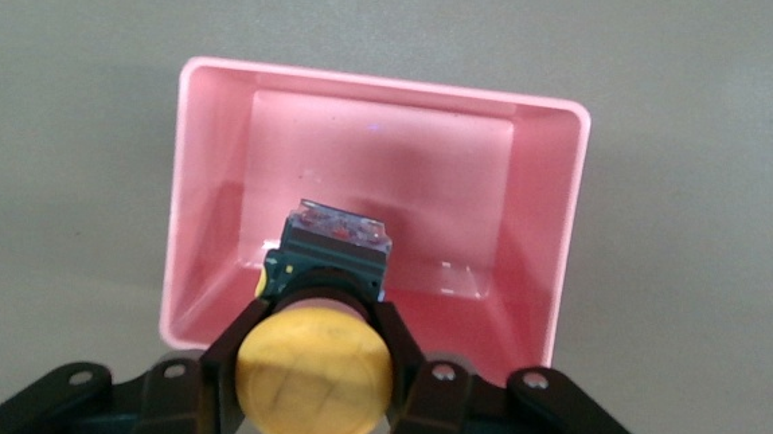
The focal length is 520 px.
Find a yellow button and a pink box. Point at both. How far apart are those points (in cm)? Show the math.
Yellow button: pixel (312, 364), depth ≈ 12.0 cm
Pink box: pixel (468, 172), depth ≈ 24.9 cm
Offset in the image plane ≈ 7.3 cm
Depth offset = 24.9 - 12.0 = 12.9 cm
Straight-line distance = √(offset in the image plane² + depth offset²) = √(7.3² + 12.9²) = 14.8 cm
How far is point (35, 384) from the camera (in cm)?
10.1
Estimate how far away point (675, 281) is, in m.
0.251
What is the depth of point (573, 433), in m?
0.093
